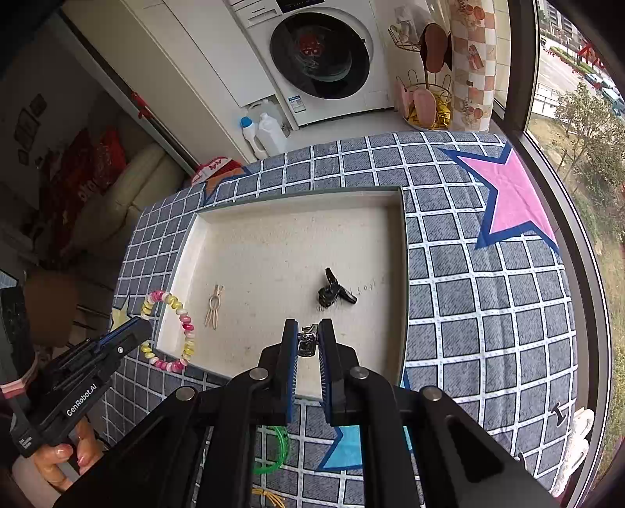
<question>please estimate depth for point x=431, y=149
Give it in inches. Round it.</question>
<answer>From the lens, point x=431, y=149 is about 10 in away.</answer>
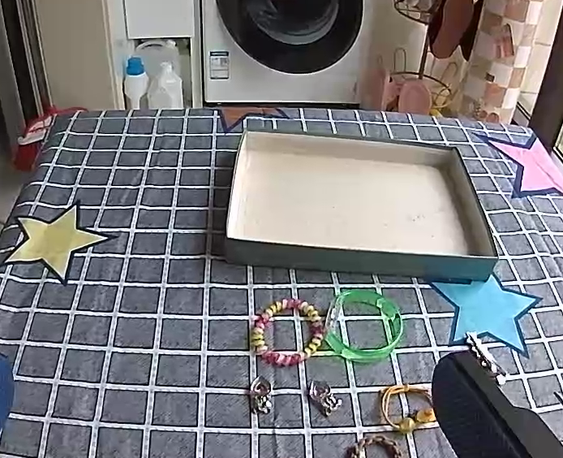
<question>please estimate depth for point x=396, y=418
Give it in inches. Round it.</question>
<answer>From the lens, point x=396, y=418 is about 15 in away.</answer>
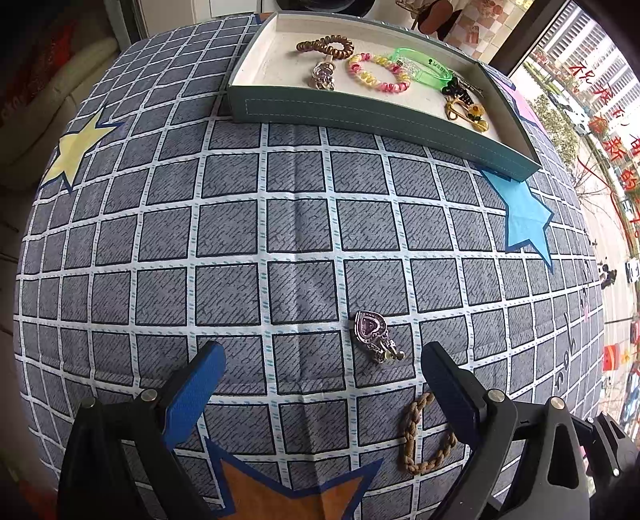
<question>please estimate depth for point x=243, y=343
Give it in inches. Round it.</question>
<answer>From the lens, point x=243, y=343 is about 5 in away.</answer>
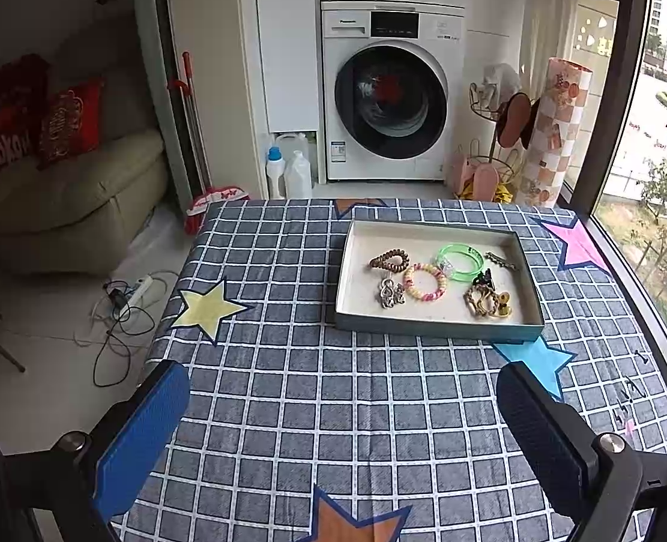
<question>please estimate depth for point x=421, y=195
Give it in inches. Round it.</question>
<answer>From the lens, point x=421, y=195 is about 67 in away.</answer>
